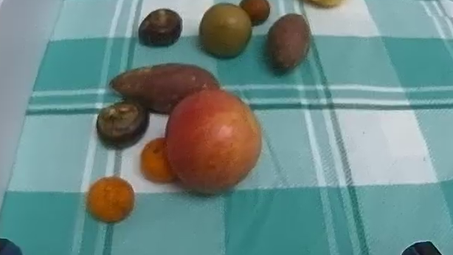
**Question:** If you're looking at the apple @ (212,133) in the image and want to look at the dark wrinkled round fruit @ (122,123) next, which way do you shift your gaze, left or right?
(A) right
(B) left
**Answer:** B

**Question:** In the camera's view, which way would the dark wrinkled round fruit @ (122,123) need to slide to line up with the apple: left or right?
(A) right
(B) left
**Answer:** A

